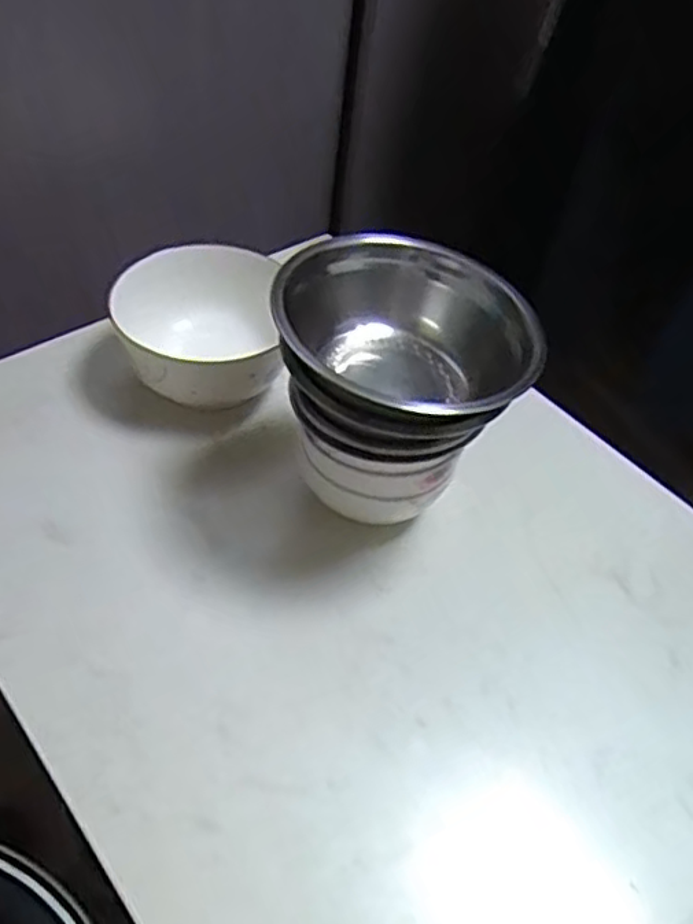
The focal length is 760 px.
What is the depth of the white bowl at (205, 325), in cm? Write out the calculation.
Edge pixels: (112, 325), (275, 326)
True size ≈ 13.3 cm
Apparent size = √((275 − 112)² + (326 − 325)²) = 163 px
Depth = focal length × true size ÷ apparent size = 760 × 13.3 ÷ 163 = 62.0 cm
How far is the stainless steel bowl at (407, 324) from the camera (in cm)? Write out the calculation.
Edge pixels: (278, 336), (544, 336)
True size ≈ 17.0 cm
Apparent size = 544 − 278 = 266 px
Depth = focal length × true size ÷ apparent size = 760 × 17.0 ÷ 266 = 48.6 cm
